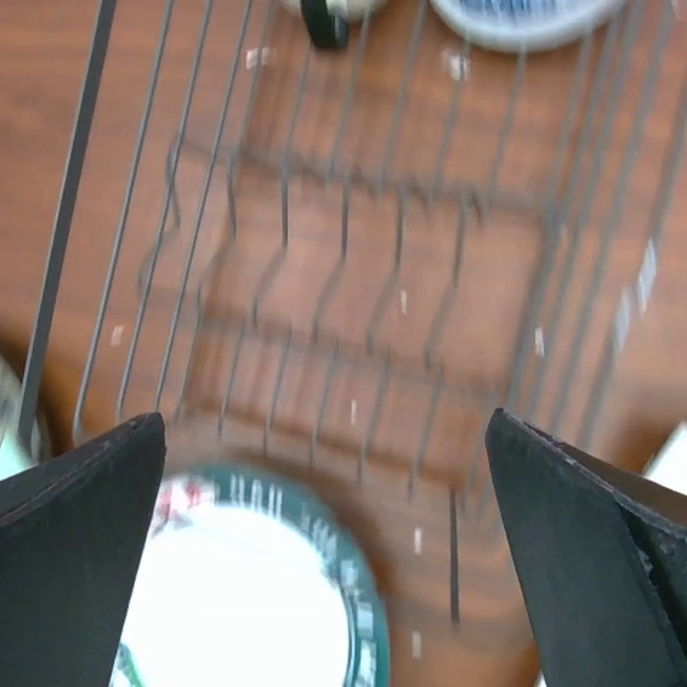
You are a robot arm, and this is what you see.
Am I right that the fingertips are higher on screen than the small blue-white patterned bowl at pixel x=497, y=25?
No.
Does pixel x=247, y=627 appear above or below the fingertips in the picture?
Pixel x=247, y=627 appears below the fingertips in the picture.
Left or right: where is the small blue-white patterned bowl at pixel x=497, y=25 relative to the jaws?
I'm going with right.
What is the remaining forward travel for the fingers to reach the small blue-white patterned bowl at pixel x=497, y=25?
Roughly 234 millimeters ahead of the tips.
